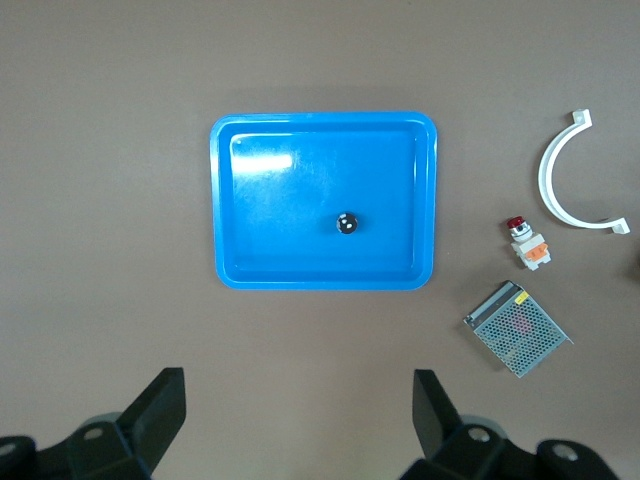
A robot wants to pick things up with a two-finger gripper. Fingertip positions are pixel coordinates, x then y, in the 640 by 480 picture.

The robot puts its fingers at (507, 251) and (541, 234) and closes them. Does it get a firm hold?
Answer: Yes

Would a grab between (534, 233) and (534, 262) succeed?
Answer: No

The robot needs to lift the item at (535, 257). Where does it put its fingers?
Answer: [[500, 248], [547, 234]]

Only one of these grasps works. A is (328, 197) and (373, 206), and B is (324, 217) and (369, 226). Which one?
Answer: B

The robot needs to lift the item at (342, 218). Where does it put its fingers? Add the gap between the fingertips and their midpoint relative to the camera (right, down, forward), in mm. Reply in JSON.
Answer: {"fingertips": [[331, 221], [362, 222]], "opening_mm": 48, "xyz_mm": [37, -35, 597]}

